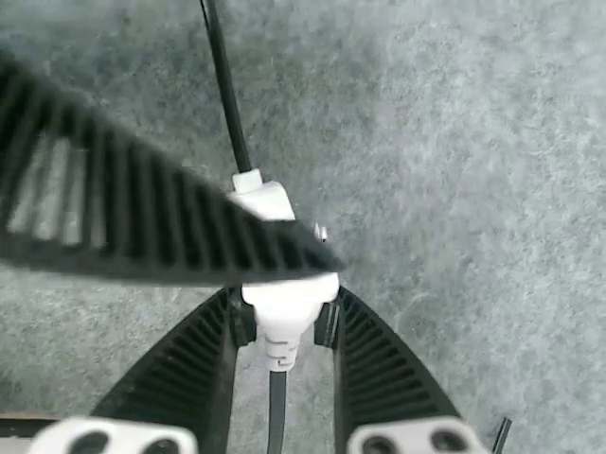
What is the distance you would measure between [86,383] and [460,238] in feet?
0.61

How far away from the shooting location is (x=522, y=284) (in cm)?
22.1

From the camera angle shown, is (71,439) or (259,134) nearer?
(71,439)

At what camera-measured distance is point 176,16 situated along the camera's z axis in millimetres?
166

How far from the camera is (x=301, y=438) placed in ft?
0.72

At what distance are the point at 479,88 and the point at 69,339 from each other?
213 mm

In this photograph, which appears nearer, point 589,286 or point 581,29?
point 581,29

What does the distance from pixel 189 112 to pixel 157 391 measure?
0.12 m

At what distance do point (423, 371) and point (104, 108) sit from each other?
15.3cm

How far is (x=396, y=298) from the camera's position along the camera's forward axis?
0.21 m

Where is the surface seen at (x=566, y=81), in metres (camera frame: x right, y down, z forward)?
(0.118, -0.068, 0.198)

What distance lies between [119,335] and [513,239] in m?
0.19

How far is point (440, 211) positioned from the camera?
0.668 ft

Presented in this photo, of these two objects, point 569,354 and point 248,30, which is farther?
point 569,354

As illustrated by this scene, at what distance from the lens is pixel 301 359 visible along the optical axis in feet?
0.69

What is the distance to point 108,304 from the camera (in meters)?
0.19

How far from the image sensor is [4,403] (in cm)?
18.9

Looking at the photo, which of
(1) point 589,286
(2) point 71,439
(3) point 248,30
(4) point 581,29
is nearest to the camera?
(2) point 71,439

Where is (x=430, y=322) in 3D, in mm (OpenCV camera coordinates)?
(60, 48, 217)

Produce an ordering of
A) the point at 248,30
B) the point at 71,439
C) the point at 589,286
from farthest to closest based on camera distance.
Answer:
the point at 589,286
the point at 248,30
the point at 71,439

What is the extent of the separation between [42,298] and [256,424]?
0.11 metres

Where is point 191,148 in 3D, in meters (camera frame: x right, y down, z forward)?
(-0.050, -0.033, 0.179)

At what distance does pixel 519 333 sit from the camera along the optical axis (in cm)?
22.8
